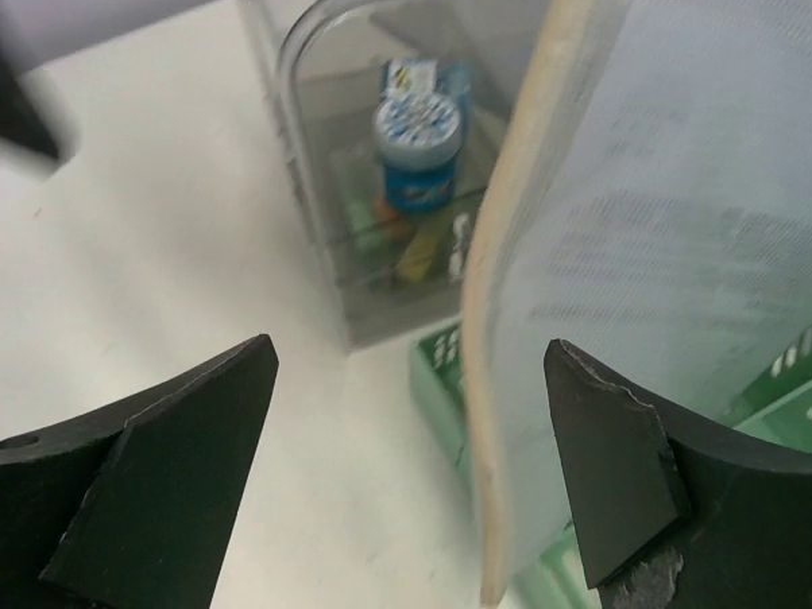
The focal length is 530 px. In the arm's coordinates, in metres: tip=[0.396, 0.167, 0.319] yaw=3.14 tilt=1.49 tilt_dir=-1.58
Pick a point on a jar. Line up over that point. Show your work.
Jar: at (416, 151)
Going straight down, the gripper lands at: (405, 538)
Offset right in the picture ≈ 0.000 m
Offset up in the picture ≈ 0.225 m
Picture right, in the arm's axes = (cos(yaw), sin(yaw)) = (cos(3.14), sin(3.14)) = (-1.000, 0.002)
Picture up, in the arm's axes = (-sin(yaw), cos(yaw)) = (-0.002, -1.000)
Move = offset right · picture right + offset up · picture up = 0.000 · (-1.000, 0.002) + 0.225 · (-0.002, -1.000) = (0.000, -0.225) m
Target = tip + move = (0.396, 0.167) + (0.000, -0.225) = (0.396, -0.058) m
Length of the move = √(0.000² + (-0.225)²) = 0.225 m
Lined up to begin with (within 0.02 m)? 0.225 ≥ 0.02, so no
